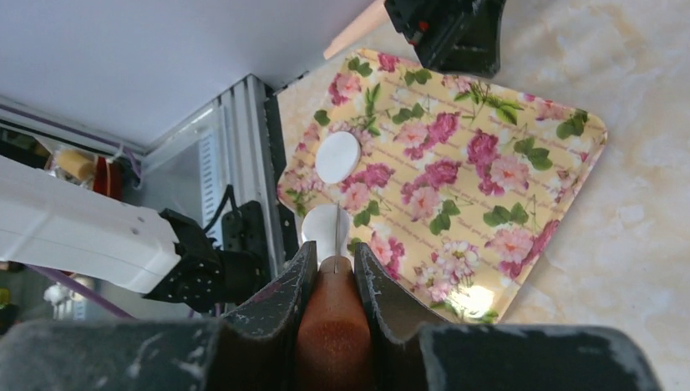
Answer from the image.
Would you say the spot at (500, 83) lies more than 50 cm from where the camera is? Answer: No.
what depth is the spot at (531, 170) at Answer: Around 31.5 cm.
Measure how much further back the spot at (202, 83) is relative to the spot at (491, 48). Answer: Around 27.0 cm.
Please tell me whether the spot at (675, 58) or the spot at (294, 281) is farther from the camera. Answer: The spot at (675, 58).
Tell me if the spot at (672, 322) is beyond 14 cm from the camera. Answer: Yes.
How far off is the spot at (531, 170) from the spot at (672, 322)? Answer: Around 14.6 cm.
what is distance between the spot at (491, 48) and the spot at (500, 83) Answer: Around 6.8 cm.
